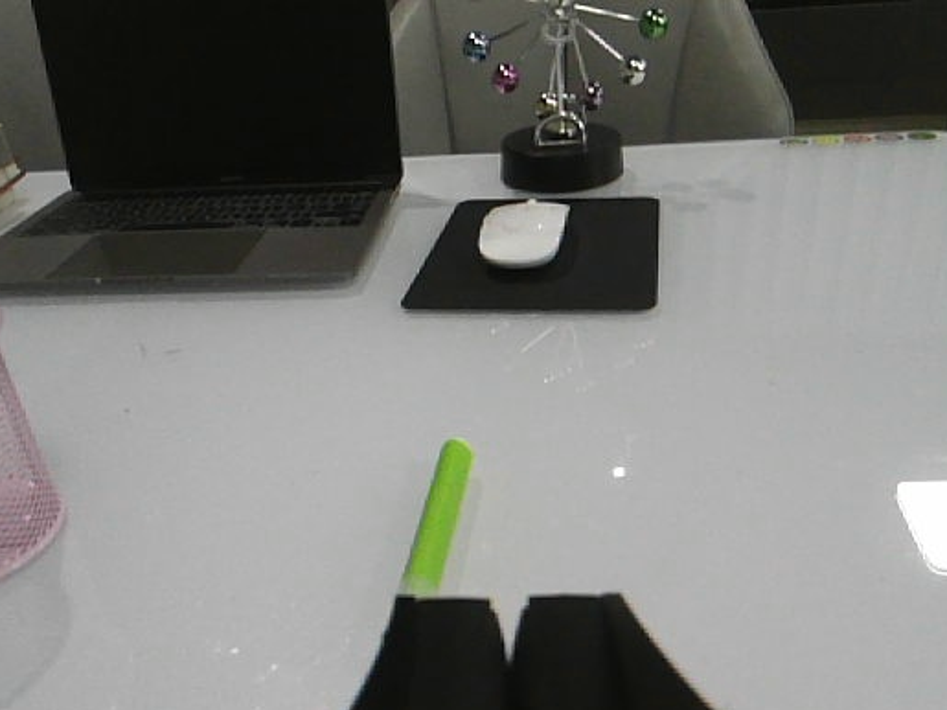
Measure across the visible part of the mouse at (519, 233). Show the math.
Actual size ≈ 5.8 cm
Endpoints: (480, 233), (563, 233)
Size in the image = 563 - 480 = 83 px
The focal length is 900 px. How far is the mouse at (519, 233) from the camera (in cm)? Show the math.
Distance = focal length · actual size / size in the image = 900 · 5.8 / 83 = 62.9 cm
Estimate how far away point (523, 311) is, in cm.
56.9
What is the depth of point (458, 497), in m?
0.394
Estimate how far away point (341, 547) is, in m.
0.385
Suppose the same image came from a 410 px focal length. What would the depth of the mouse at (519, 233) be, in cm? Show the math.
Distance = focal length · actual size / size in the image = 410 · 5.8 / 83 = 28.7 cm
